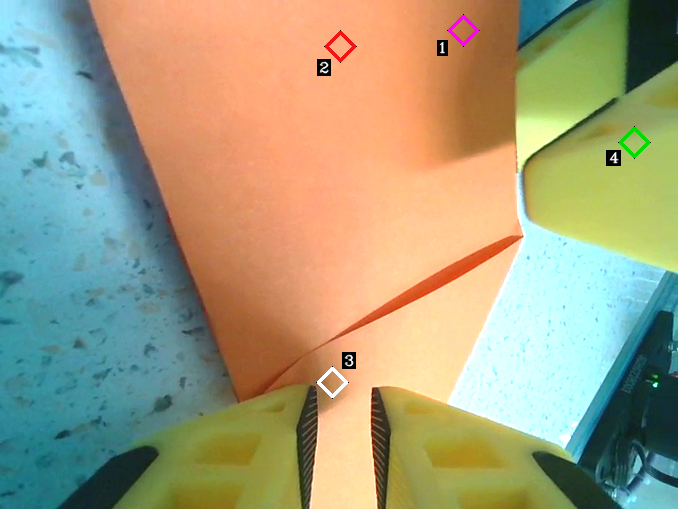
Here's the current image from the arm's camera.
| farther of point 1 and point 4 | point 1 |
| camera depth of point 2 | 8.8 cm |
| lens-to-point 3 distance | 10.5 cm |
